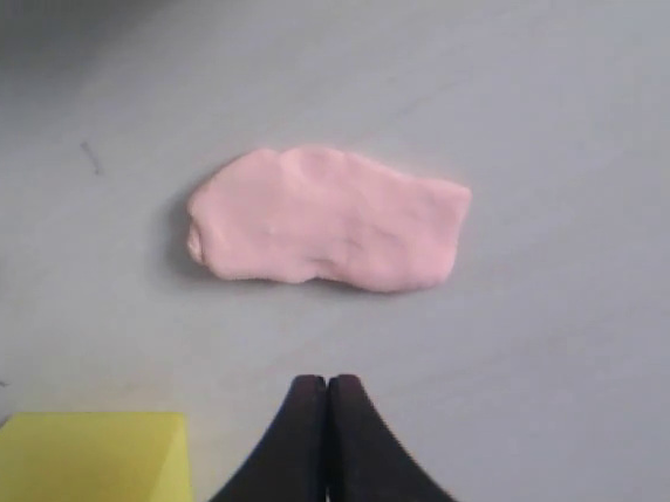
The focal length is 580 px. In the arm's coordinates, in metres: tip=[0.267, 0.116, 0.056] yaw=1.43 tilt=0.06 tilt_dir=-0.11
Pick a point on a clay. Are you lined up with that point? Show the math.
Clay: pixel (330, 232)
Spot straight below the gripper: (324, 284)
Error right in the picture ≈ 0.002 m
Error up in the picture ≈ 0.017 m
Picture right, in the arm's axes = (cos(yaw), sin(yaw)) = (cos(1.43), sin(1.43)) = (0.140, 0.990)
Picture up, in the arm's axes = (-sin(yaw), cos(yaw)) = (-0.990, 0.140)
Move = error right × picture right + error up × picture up = 0.002 × (0.140, 0.990) + 0.017 × (-0.990, 0.140) = (-0.017, 0.004) m
New position = tip + move = (0.267, 0.116) + (-0.017, 0.004) = (0.250, 0.120) m
Length of the move = √((-0.017)² + 0.004²) = 0.017 m
Lined up (within 0.02 m)? 0.017 < 0.02, so yes
